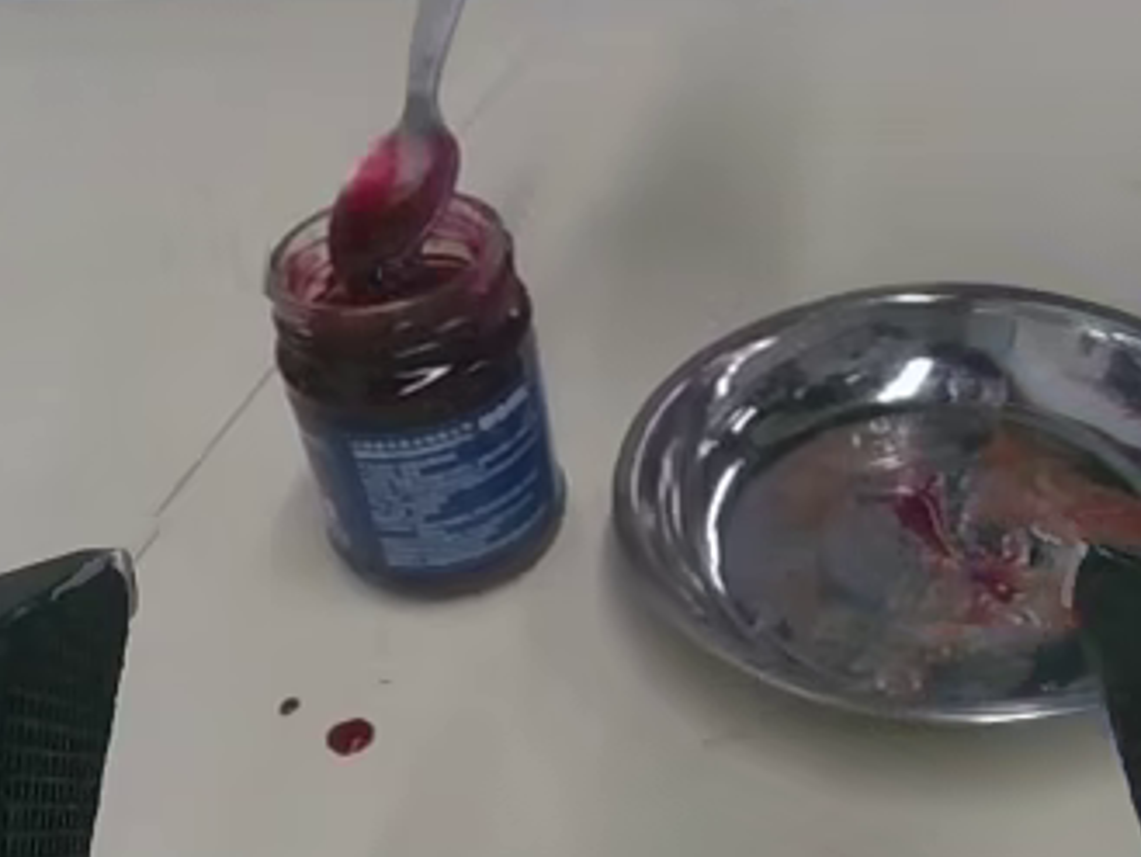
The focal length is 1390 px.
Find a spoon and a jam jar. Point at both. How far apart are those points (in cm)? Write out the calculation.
Spoon: pixel (404, 182), depth: about 28.6 cm
Jam jar: pixel (410, 376), depth: about 28.2 cm
Offset in the image plane: about 4.1 cm
Depth offset = 28.6 - 28.2 = 0.4 cm
Distance = sqrt(offset in the image plane^2 + depth offset^2) = sqrt(4.1^2 + 0.4^2) = 4.1 cm
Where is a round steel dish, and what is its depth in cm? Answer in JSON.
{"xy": [865, 494], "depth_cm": 31.8}
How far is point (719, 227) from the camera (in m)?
0.428
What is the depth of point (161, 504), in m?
0.362
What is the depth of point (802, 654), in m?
0.281
